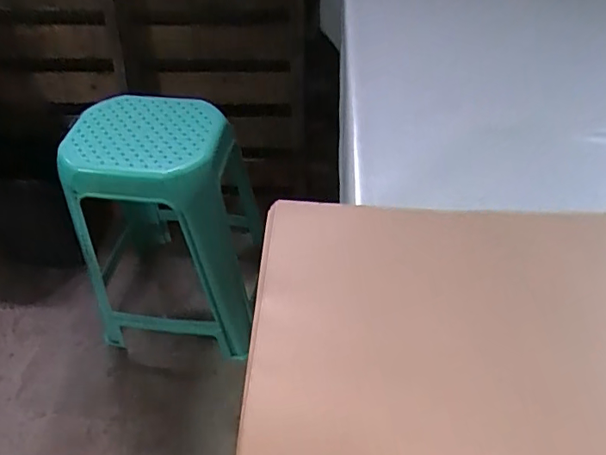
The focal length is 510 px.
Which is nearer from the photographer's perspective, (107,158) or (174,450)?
(107,158)

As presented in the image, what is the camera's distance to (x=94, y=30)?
3.810ft

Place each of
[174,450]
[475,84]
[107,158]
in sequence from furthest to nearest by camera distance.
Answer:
1. [174,450]
2. [107,158]
3. [475,84]

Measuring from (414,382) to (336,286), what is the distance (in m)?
0.112

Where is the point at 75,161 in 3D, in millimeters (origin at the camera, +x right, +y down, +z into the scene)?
(-437, -126, 974)

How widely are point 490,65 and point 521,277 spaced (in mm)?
326

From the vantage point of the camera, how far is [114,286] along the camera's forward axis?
4.852ft

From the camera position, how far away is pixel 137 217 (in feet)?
4.649

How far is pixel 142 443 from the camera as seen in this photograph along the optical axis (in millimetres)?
1157

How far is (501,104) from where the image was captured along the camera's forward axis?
63.7cm

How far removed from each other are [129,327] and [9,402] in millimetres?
331

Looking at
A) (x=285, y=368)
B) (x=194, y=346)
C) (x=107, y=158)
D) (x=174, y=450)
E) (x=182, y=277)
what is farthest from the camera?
(x=182, y=277)

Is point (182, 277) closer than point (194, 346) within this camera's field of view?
No

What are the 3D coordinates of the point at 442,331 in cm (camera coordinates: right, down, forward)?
(12.0, 8.9, 43.4)

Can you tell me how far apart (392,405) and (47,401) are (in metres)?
1.097

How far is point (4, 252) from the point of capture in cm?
136.1

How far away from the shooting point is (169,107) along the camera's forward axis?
105.1cm

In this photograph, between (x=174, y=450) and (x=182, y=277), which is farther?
(x=182, y=277)

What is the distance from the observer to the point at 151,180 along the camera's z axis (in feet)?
3.094

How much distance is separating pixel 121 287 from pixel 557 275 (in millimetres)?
1284

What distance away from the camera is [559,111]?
64.2 cm

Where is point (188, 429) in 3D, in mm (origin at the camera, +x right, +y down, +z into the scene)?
(-261, 459, 1154)

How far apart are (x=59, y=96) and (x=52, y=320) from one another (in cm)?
60.7
